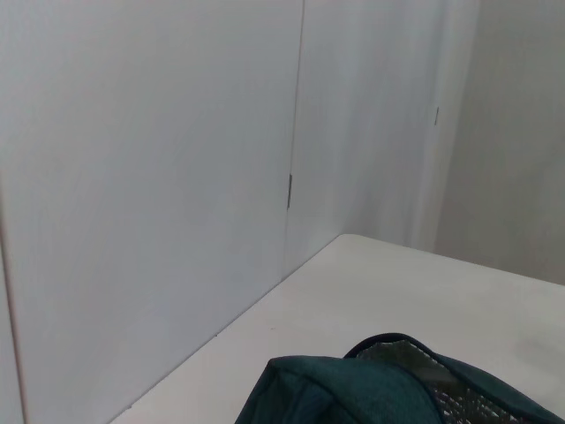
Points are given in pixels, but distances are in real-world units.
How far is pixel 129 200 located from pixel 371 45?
0.499 meters

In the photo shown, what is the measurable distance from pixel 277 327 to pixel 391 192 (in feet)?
1.786

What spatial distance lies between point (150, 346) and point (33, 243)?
0.571 feet

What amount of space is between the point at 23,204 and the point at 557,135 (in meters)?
1.485

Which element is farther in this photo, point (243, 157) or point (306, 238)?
point (306, 238)

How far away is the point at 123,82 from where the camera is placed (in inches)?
14.63

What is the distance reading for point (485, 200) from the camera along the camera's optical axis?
1.606 m

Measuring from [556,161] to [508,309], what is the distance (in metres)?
0.957

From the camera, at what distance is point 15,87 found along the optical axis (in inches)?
11.90

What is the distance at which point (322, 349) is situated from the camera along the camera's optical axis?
0.582 meters

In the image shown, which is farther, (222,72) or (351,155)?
(351,155)

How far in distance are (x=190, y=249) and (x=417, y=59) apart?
0.695m

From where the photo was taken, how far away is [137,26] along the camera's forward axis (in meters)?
0.371

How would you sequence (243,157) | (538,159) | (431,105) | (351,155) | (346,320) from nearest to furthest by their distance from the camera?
(243,157), (346,320), (351,155), (431,105), (538,159)

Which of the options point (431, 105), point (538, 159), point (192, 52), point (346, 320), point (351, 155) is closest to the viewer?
point (192, 52)

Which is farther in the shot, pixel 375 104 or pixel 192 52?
pixel 375 104

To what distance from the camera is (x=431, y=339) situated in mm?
621

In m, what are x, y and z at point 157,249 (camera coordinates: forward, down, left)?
(0.450, 0.029, 0.099)

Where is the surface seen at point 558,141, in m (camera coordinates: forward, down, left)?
(1.479, -0.198, -0.767)

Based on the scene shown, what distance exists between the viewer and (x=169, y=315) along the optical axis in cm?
49.1

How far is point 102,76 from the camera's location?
1.164 ft

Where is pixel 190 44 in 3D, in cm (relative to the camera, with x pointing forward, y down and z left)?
(42.3, -13.3, 6.7)

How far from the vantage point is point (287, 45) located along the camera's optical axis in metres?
0.558
